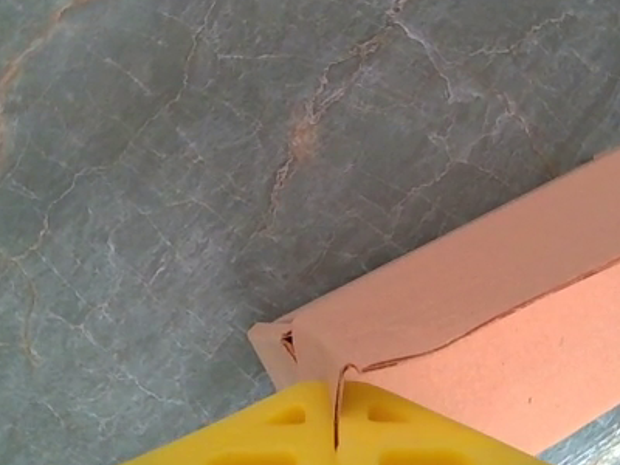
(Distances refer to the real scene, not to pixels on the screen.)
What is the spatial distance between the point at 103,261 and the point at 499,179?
154 millimetres

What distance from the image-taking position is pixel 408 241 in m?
0.234

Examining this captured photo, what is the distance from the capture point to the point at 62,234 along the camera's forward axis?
224 mm

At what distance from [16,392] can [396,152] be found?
0.533ft

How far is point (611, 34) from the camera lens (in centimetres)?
24.5

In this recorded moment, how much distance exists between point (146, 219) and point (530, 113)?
0.511ft

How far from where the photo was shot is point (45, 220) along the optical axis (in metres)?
0.224

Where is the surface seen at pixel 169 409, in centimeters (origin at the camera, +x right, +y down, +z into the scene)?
(-5.0, 6.3, 22.4)

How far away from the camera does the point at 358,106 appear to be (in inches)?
9.26

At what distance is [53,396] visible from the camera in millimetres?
221

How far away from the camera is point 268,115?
23.2 cm

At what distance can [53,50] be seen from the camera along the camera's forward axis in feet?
0.745

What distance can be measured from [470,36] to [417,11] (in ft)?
0.078

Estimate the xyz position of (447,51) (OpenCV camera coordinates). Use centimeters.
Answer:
(5.5, -7.3, 23.9)
